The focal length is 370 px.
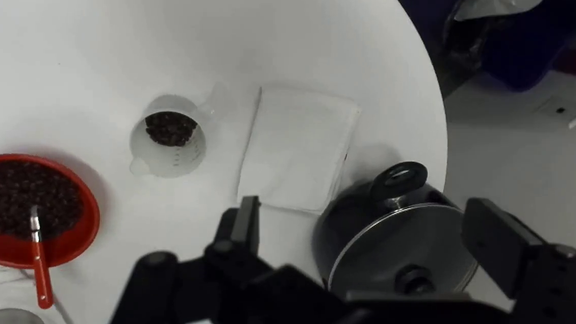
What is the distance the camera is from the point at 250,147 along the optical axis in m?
0.52

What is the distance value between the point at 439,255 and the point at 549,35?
80.2 centimetres

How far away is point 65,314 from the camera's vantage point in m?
0.59

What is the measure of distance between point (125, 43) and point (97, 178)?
185mm

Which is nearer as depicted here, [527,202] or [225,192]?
[225,192]

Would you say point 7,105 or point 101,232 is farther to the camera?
point 101,232

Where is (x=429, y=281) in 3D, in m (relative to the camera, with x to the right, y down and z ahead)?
(0.202, 0.171, 0.532)

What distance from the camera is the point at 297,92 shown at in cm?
49.7

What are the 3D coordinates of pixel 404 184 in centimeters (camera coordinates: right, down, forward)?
(15.0, 3.0, 48.3)

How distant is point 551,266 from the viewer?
10.2 centimetres

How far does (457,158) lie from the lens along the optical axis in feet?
3.50

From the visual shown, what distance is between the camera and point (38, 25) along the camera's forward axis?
410mm

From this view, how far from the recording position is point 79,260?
553mm

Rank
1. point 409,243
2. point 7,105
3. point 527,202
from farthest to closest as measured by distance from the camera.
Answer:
point 527,202, point 409,243, point 7,105

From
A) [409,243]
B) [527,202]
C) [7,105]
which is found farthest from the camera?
[527,202]

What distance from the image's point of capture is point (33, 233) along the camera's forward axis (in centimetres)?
48.1

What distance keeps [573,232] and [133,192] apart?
842 millimetres

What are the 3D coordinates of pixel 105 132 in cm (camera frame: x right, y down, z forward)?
(-23.2, -3.7, 47.7)

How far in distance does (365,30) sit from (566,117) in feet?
2.37

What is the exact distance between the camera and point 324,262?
54.9 cm

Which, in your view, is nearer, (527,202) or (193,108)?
(193,108)

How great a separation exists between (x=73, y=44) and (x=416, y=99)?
0.45 m

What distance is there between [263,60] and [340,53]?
0.10m
